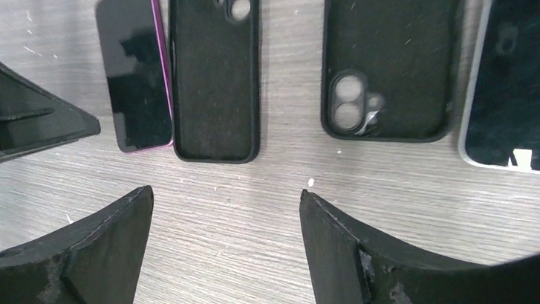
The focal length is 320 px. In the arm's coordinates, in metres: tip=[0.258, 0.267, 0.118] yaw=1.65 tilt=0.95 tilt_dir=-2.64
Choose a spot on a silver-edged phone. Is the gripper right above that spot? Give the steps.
Silver-edged phone: at (508, 79)
Spot straight below the gripper: (294, 179)
Gap right in the image ~ 0.119 m
Gap up in the image ~ 0.061 m
Image right, in the arm's axes = (cos(yaw), sin(yaw)) = (cos(1.65), sin(1.65)) = (-0.079, 0.997)
Image up, in the arm's axes = (-sin(yaw), cos(yaw)) = (-0.997, -0.079)
Move = gap right * image right + gap up * image up = 0.119 * (-0.079, 0.997) + 0.061 * (-0.997, -0.079) = (-0.070, 0.114) m
Target = tip + move = (0.258, 0.267) + (-0.070, 0.114) = (0.188, 0.381) m
Distance to move = sqrt((-0.070)**2 + 0.114**2) = 0.134 m
Lined up (within 0.02 m)? 0.134 >= 0.02, so no
